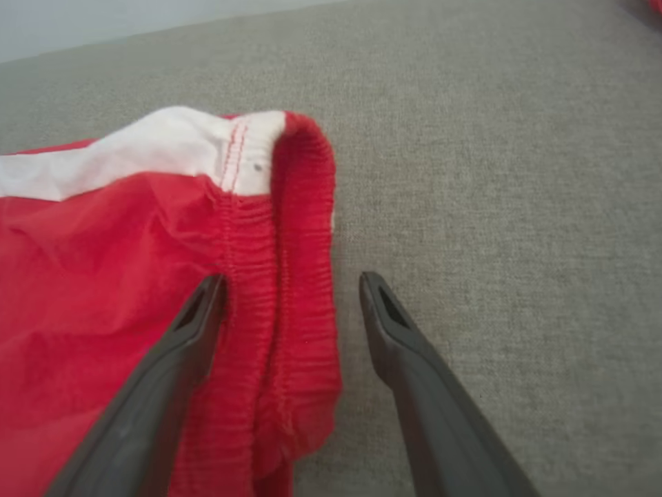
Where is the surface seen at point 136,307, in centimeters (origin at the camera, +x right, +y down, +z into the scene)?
(-6.8, 2.0, 11.2)

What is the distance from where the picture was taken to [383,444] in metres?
0.095

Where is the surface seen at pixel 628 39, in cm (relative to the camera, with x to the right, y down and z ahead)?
(15.7, -11.0, 19.0)

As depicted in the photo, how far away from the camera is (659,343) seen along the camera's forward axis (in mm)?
104

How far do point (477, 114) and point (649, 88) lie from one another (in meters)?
0.081

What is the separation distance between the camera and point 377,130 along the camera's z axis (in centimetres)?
16.1

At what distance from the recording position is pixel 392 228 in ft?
0.432

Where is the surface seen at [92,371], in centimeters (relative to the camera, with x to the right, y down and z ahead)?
(-8.3, 4.3, 10.8)

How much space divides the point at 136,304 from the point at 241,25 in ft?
0.741

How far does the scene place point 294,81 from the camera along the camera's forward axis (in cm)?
19.1

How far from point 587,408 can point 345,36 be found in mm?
223

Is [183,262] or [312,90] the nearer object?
[183,262]

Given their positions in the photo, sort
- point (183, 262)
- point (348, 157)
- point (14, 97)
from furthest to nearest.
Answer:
1. point (14, 97)
2. point (348, 157)
3. point (183, 262)

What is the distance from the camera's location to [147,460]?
0.178 feet

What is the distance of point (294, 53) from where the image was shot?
0.211 meters

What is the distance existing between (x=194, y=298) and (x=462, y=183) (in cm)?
10.9

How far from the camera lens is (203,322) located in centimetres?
8.5

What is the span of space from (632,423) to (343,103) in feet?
0.541

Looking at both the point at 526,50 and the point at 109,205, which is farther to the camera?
the point at 526,50

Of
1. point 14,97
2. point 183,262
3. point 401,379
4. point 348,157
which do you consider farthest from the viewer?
point 14,97

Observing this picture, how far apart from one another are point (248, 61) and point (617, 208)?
0.657ft

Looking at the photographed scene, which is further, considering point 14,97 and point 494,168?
point 14,97

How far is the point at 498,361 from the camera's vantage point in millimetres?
105
